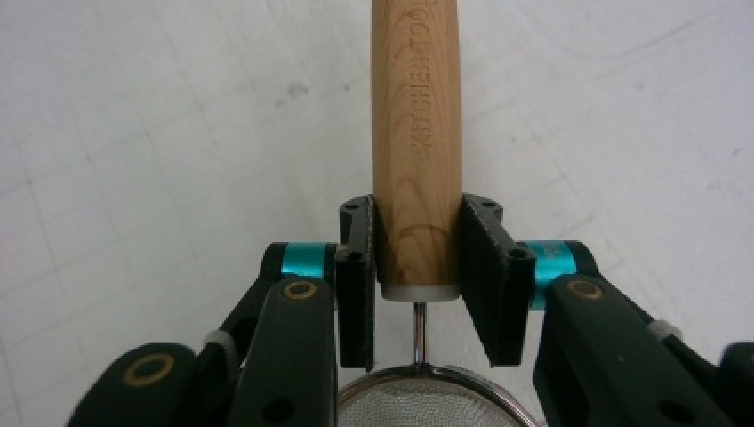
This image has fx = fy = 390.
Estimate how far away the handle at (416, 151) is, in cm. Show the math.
Actual size ~ 2.3 cm
Edges: (372, 151), (461, 151)
Size in pixels = 461 - 372 = 89 px
Depth = focal length * actual size / size in pixels = 390 * 2.3 / 89 = 10.1 cm
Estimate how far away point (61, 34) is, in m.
0.172
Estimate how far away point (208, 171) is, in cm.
15.5
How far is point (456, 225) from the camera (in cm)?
9.6
